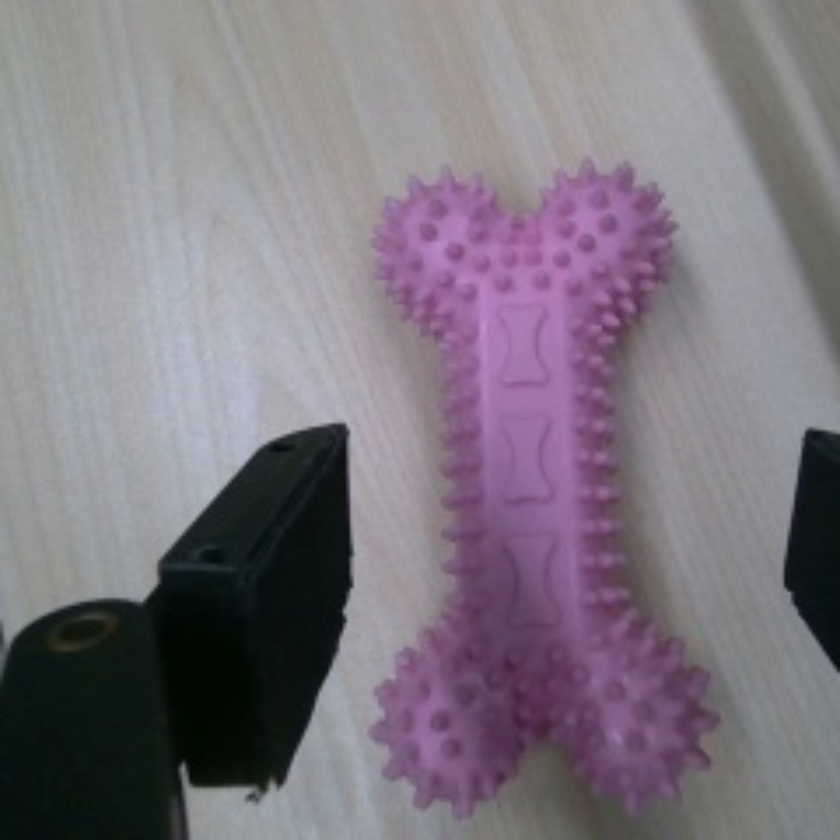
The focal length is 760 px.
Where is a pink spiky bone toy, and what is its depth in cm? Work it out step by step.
Pixel: (540, 663)
Endpoints: (533, 216), (544, 737)
Size in the image = √((544 - 533)² + (737 - 216)²) = 521 px
True size ≈ 9.3 cm
Distance = focal length · true size / size in the image = 760 · 9.3 / 521 = 13.6 cm
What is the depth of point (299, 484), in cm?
8.4
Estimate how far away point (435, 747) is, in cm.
12.4
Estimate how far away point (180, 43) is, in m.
0.19
